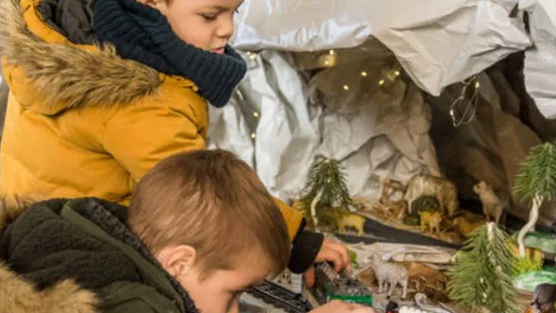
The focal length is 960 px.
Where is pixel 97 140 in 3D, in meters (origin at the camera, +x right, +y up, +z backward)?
(-0.31, 0.03, -1.62)

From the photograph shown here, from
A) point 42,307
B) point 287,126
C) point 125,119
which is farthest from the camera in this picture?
point 287,126

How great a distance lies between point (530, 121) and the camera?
2465 millimetres

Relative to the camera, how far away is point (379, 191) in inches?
98.2

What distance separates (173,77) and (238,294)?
465 mm

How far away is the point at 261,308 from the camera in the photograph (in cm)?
179

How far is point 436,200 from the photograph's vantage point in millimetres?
2311

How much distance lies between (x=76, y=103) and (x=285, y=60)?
3.07 ft

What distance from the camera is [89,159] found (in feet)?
5.48

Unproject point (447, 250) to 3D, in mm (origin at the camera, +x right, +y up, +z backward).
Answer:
(367, -204, -2119)

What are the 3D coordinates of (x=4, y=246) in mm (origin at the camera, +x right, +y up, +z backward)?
(-371, -122, -1283)

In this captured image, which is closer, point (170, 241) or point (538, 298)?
point (170, 241)

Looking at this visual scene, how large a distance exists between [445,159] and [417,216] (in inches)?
15.0

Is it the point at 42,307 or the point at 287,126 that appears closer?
the point at 42,307

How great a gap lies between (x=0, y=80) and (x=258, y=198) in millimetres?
1994

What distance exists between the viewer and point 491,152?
2522 millimetres

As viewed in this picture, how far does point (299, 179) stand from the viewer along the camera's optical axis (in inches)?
97.2

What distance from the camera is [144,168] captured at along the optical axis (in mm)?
1561

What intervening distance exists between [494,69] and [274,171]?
23.6 inches

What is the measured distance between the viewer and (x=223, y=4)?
1616mm

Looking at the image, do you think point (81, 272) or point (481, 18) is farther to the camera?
point (481, 18)

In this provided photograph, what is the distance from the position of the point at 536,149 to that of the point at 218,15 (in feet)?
2.24

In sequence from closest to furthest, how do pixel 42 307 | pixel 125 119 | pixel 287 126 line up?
pixel 42 307, pixel 125 119, pixel 287 126
